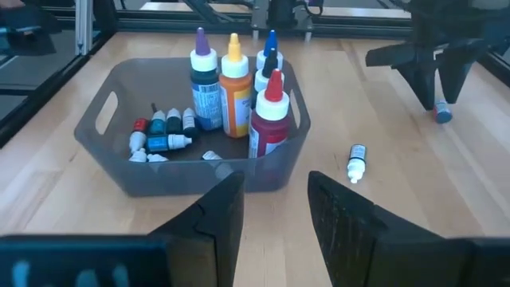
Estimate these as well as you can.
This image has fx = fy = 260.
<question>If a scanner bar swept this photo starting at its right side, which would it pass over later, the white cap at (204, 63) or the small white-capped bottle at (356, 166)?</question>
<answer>The white cap</answer>
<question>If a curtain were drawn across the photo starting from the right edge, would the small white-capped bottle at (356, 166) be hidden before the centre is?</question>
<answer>Yes</answer>
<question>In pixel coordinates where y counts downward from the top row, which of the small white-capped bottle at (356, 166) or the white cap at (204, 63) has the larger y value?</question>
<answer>The small white-capped bottle</answer>
